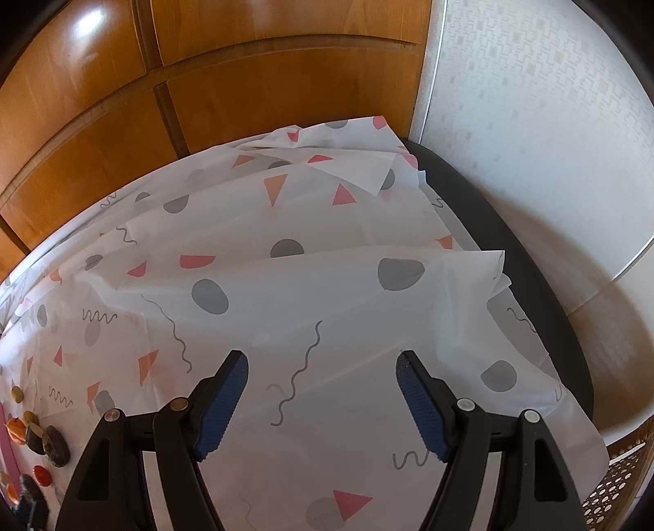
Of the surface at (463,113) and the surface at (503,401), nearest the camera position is the surface at (503,401).
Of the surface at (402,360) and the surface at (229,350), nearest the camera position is the surface at (402,360).
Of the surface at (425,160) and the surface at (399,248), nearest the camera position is the surface at (399,248).
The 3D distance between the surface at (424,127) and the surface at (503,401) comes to 43.6 cm.
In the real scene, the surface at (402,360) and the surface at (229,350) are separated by 13.2 cm, point to point.
